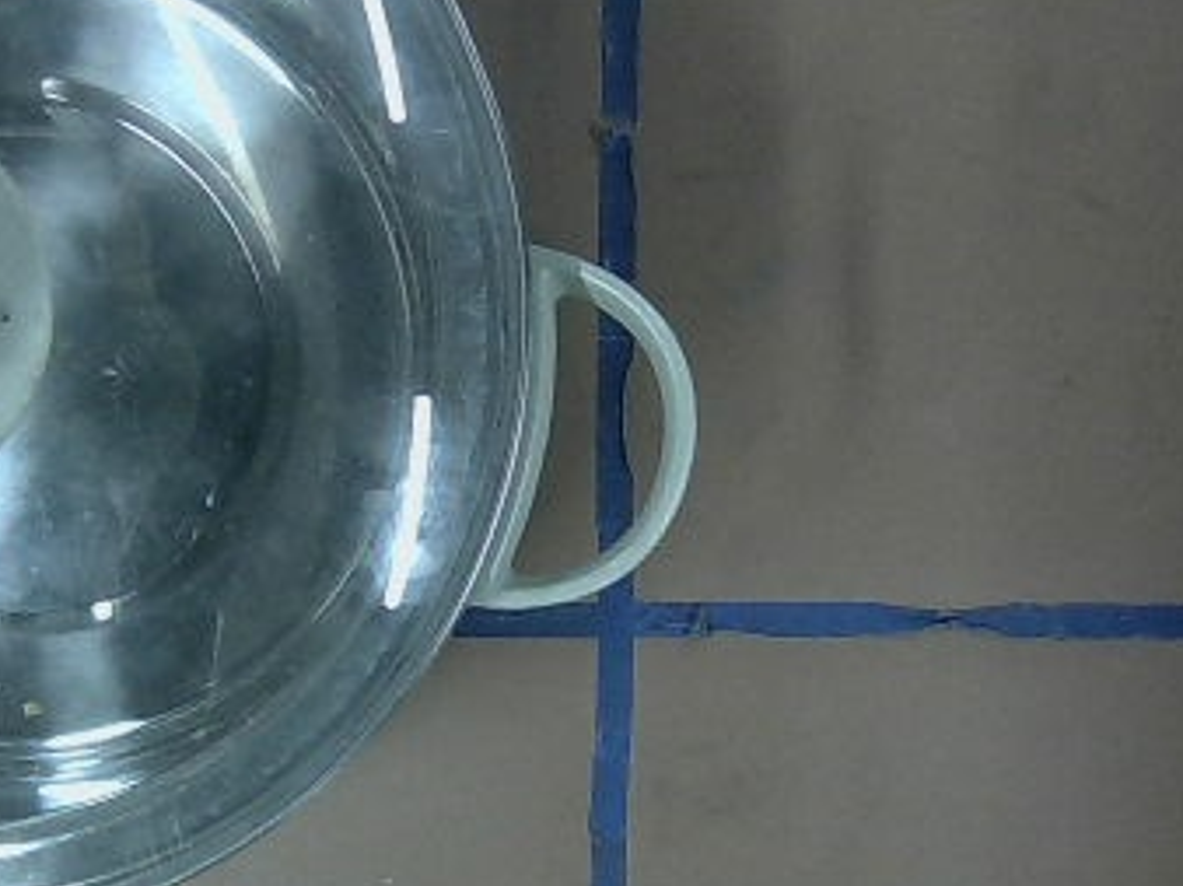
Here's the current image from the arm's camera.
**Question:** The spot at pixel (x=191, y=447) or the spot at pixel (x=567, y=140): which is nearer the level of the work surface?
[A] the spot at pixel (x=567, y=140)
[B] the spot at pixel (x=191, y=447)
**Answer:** A

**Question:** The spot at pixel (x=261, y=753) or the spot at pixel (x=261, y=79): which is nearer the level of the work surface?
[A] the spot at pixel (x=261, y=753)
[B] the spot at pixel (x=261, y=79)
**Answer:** B

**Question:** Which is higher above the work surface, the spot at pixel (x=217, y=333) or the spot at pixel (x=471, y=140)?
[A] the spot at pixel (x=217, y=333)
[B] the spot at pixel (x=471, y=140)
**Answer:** B

